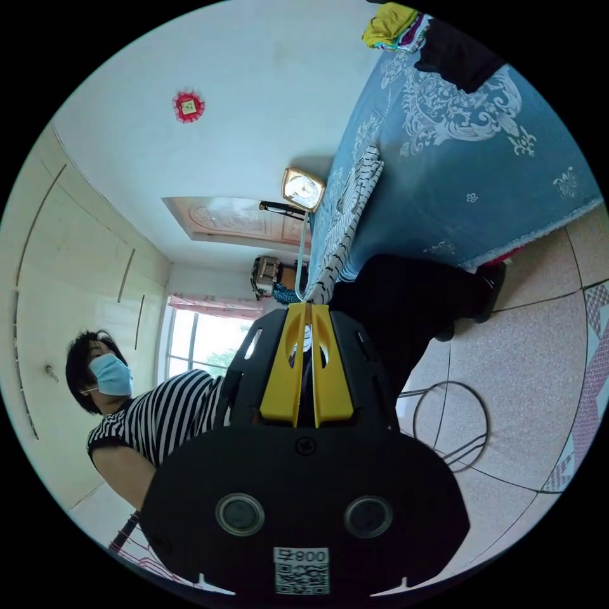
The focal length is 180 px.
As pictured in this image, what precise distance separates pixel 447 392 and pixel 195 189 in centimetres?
304.9

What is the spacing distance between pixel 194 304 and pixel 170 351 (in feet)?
5.116

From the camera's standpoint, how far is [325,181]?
4.647 ft

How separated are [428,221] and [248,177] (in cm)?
190.6

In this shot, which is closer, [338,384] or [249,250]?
[338,384]

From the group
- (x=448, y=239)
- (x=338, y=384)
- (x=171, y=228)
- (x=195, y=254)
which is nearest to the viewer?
(x=338, y=384)

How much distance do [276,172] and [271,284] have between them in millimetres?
2173

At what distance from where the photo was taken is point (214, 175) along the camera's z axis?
57.22 inches

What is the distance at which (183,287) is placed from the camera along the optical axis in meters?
3.942

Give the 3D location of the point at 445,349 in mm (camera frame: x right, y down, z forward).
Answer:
(804, 235, 825)

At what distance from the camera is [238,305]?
13.445ft

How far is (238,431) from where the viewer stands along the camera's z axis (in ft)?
0.154

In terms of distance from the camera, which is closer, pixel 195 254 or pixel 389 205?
pixel 389 205

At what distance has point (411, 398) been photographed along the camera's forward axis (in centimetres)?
102.0

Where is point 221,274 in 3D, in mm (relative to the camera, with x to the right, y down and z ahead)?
(-2194, -868, 4140)

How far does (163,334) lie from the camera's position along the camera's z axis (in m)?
3.800

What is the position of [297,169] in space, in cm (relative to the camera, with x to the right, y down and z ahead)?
(-9.2, -133.6, 138.9)

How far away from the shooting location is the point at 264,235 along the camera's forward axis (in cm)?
295.5

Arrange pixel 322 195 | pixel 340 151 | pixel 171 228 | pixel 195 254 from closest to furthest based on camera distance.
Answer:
pixel 340 151
pixel 322 195
pixel 171 228
pixel 195 254

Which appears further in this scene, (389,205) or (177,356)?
(177,356)

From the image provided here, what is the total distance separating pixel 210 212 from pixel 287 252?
5.079 ft

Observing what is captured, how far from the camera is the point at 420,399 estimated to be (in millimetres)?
933

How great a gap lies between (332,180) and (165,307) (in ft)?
15.959
